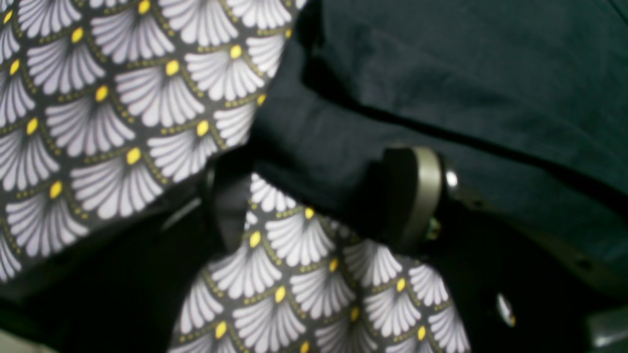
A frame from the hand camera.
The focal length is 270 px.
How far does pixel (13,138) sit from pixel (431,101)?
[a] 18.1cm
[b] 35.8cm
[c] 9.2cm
a

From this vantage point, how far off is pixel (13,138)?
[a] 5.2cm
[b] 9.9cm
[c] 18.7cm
b

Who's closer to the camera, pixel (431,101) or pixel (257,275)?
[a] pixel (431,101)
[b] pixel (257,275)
b

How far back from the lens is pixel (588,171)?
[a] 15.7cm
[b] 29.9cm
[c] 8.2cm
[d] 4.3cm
a

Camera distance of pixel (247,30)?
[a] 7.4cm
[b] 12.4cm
b

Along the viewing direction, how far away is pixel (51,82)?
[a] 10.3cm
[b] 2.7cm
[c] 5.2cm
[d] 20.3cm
a

